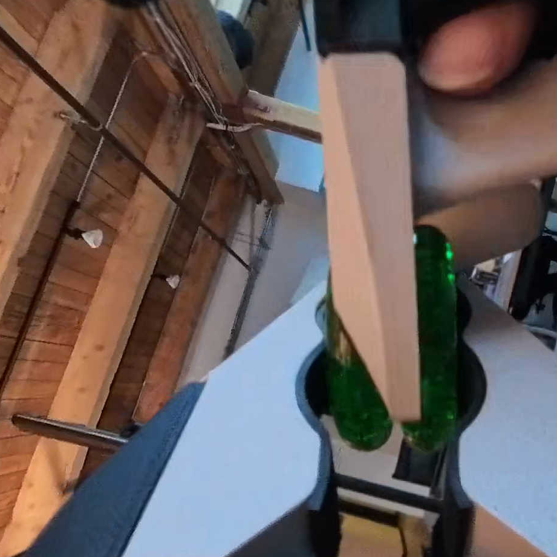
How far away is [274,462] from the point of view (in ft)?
0.254

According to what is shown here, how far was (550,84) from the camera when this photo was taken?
94 millimetres

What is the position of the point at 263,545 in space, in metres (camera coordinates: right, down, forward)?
(-0.002, 0.037, 0.066)

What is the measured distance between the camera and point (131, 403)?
502.3 centimetres

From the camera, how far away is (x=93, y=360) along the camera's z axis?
3.916 m

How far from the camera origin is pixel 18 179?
290.1 centimetres

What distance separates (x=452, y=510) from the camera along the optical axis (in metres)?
0.066

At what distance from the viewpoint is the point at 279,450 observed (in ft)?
0.262

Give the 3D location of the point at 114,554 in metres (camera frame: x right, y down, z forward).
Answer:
(-0.021, 0.037, 0.069)

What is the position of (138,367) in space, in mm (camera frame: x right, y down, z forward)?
(-1226, 866, 4950)

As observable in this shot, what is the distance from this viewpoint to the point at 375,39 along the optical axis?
8.9 centimetres

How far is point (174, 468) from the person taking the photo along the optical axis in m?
0.080
